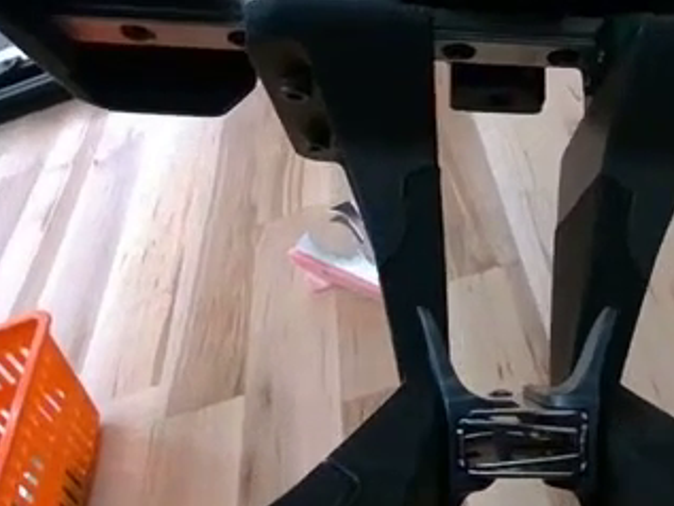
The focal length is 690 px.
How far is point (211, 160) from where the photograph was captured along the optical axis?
0.475m

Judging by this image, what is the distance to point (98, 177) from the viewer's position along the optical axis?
51.4cm

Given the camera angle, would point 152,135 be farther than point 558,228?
Yes

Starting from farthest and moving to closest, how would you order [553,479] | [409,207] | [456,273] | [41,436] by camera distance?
[456,273] → [41,436] → [409,207] → [553,479]

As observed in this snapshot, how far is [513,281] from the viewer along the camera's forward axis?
297mm

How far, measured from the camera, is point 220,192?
44.2cm

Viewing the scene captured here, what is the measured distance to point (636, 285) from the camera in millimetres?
111

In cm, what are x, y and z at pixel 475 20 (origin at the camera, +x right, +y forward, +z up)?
(2.6, 12.9, 4.3)

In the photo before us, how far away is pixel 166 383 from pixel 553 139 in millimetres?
229

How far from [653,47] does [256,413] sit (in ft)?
0.768

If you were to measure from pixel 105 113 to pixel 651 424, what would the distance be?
573mm

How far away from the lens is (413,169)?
11.8 centimetres

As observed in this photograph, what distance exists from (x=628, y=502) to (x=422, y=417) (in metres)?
0.027

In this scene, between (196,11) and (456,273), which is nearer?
(196,11)

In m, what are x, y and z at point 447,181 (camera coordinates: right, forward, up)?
(0.060, 0.366, 0.038)

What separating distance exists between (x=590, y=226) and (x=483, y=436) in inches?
1.84

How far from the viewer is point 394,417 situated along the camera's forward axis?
8.8 cm

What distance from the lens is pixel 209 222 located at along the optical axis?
42.2 cm

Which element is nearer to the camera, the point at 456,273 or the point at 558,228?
the point at 558,228

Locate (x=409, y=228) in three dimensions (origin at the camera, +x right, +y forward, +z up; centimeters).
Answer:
(1.3, 11.7, 0.4)

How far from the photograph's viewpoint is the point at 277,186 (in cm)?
42.2

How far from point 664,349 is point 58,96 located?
55.9 cm

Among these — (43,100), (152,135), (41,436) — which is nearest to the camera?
(41,436)
